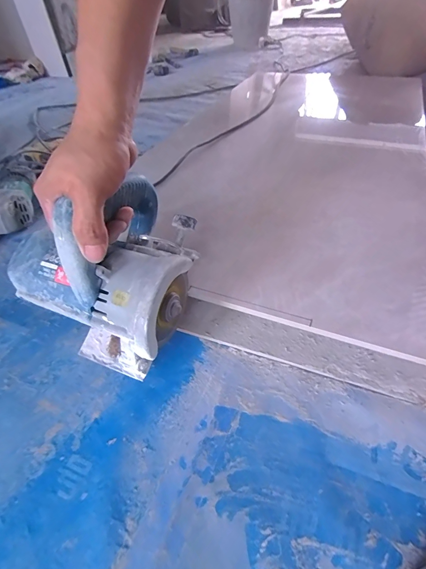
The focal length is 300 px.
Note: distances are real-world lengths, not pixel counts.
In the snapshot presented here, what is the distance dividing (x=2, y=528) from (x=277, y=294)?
0.368m

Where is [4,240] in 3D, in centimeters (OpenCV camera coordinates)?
(-40.4, -8.3, 59.5)

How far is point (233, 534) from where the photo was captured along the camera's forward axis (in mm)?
263

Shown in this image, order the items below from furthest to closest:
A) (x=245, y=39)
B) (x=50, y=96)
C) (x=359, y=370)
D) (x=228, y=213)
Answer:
(x=245, y=39) > (x=50, y=96) > (x=228, y=213) > (x=359, y=370)

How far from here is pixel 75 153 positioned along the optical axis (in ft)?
0.806

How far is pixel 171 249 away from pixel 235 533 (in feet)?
0.941

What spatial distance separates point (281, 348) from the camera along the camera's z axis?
1.280 feet

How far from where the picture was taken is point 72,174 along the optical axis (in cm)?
24.3

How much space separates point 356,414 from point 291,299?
14.8cm

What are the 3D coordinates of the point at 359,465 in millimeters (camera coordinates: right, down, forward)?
(147, 183, 295)

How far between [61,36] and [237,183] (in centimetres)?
159.3

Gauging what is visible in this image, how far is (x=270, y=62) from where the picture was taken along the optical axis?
158.3cm

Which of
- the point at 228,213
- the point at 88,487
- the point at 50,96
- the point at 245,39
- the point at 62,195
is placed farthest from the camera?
the point at 245,39

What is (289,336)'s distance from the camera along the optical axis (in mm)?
403

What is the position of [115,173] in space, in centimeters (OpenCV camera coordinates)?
(-8.2, -9.4, 26.0)

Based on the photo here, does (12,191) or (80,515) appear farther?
(12,191)

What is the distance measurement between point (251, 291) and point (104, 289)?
0.178 meters

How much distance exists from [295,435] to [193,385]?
128 millimetres

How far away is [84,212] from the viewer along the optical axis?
0.247 meters

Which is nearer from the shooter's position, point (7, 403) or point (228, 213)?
point (7, 403)

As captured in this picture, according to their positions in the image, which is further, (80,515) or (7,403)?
(7,403)

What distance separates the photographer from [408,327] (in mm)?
333

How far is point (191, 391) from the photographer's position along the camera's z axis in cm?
36.3
